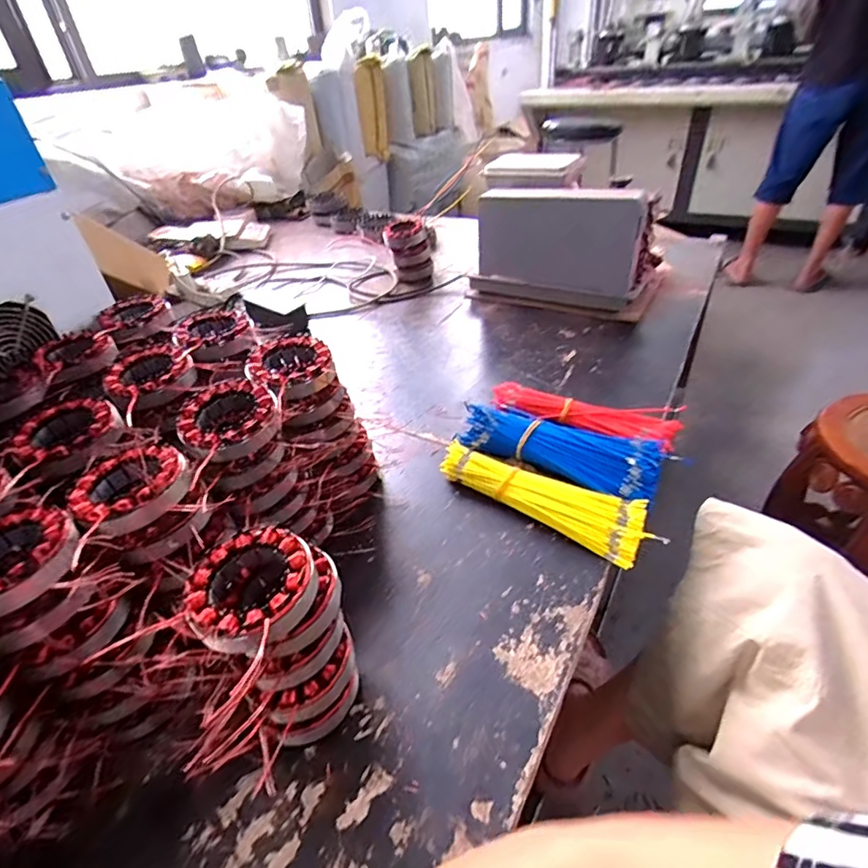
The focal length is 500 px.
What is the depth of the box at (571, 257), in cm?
94.0
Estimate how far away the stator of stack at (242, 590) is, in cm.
35.9
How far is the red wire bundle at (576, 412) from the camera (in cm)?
68.7
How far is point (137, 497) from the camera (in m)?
0.399
